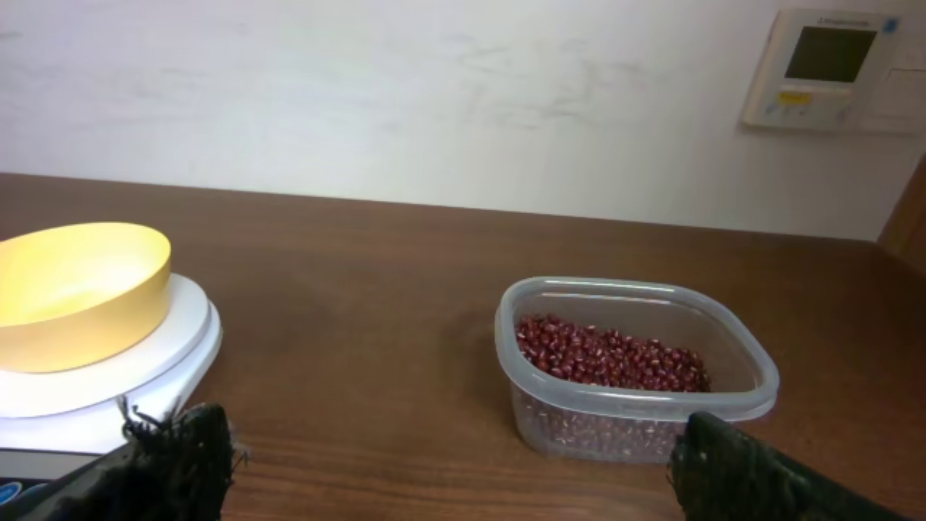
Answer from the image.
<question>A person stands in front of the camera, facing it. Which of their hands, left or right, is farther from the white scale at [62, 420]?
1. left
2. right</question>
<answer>1.</answer>
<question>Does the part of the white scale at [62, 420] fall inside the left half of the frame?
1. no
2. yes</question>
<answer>2.</answer>
